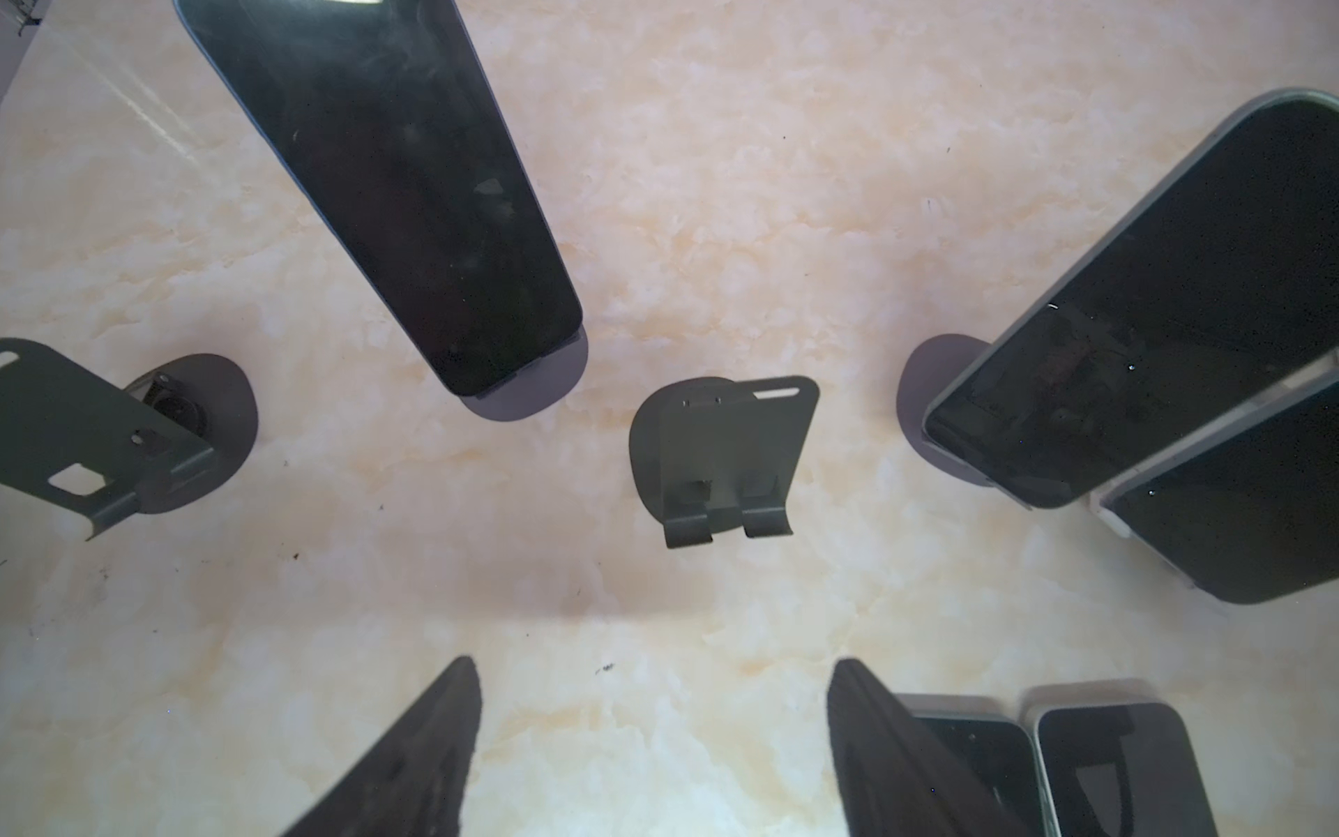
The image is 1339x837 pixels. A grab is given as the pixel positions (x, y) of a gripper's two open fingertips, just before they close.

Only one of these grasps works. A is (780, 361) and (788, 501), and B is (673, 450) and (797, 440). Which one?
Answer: A

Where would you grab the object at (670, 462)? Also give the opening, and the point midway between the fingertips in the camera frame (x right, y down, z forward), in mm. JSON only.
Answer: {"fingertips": [[638, 456], [831, 434]], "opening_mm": 74, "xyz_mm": [32, 10, 177]}

